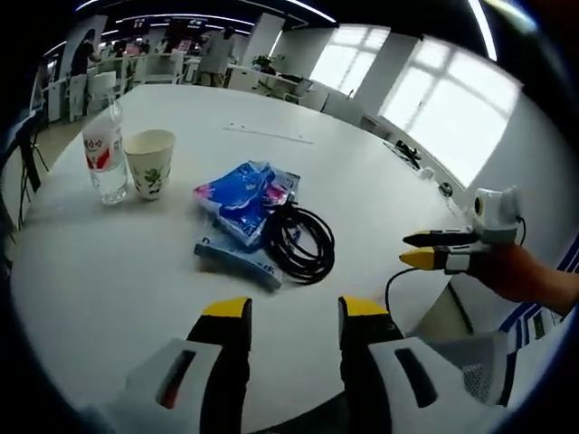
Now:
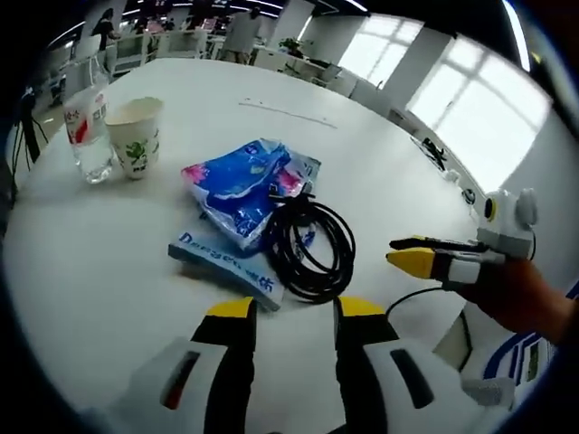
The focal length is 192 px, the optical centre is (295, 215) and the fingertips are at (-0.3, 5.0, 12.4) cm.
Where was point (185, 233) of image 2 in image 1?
[204, 238]
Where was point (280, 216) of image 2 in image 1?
[273, 220]
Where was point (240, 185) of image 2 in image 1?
[241, 199]
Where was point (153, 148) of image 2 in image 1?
[166, 173]
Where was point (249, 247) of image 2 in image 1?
[252, 244]
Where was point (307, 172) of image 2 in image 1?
[289, 185]
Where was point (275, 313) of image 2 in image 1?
[277, 290]
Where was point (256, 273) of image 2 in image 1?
[260, 263]
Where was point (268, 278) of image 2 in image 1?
[270, 266]
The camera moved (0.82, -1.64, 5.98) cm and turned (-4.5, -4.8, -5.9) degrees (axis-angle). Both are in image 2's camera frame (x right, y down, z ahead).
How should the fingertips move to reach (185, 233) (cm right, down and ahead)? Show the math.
Same point in image 1: (204, 238)
Lens distortion: too large to triangulate
Depth by eye ≈ 14.3 cm
Right of the camera ≈ -9.3 cm
Down from the camera ≈ 1.6 cm
From the fingertips = (right, down, depth) - fingertips = (-9.3, 1.6, 14.3) - (-0.3, 5.0, 12.4) = (-9.0, -3.4, 1.9) cm
Is that point where the fingertips would close? no
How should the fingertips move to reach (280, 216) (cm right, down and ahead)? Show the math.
Same point in image 1: (273, 220)
Lens distortion: small
Corrected for the turn = (273, 220) rotated by (4.5, 4.8, 5.9) degrees = (290, 203)
Shift in y = 203 - 216 = -13 px
Pixels from centre = 203 - 215 = -12 px
Depth = (focal length × move down - pixels from centre × move ahead) / shift = (192 × (-1.64) - (-12) × 5.98) / (-13) = (-314.88 - (-71.76)) / (-13) = -243.12 / (-13) = 18.7 cm
Right of the camera = (x - centre x) × depth / focal length = (280 - 295) × 18.7 / 192 = -1.5 cm
Down from the camera = (y - centre y) × depth / focal length = (216 - 215) × 18.7 / 192 = 0.1 cm
From the fingertips = (right, down, depth) - fingertips = (-1.5, 0.1, 18.7) - (-0.3, 5.0, 12.4) = (-1.2, -4.9, 6.3) cm
Is that point where the fingertips would close? no
